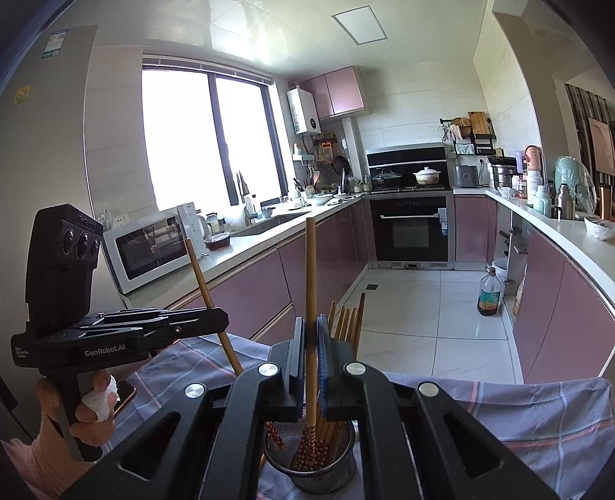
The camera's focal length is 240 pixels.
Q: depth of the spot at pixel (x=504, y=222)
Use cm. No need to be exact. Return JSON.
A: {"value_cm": 131}
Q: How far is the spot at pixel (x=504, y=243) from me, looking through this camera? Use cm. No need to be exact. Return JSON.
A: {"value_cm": 137}
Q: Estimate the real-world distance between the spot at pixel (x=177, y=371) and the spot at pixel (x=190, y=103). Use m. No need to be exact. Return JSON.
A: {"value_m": 1.79}
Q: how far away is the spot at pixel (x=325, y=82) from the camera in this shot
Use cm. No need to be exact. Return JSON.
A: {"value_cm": 212}
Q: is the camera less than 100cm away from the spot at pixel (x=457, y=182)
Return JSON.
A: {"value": false}
